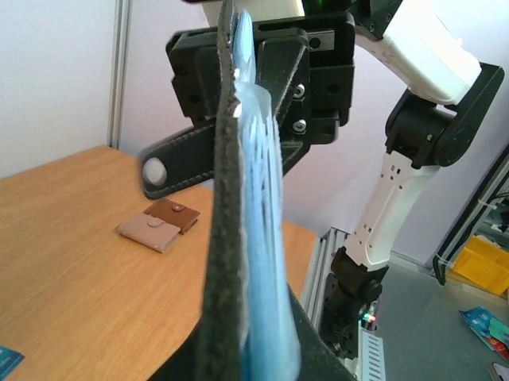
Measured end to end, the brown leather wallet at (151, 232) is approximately 11.0 cm.
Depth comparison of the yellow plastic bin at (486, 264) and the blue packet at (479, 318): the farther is the yellow plastic bin.
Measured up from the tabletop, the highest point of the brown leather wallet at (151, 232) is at 1.9 cm.
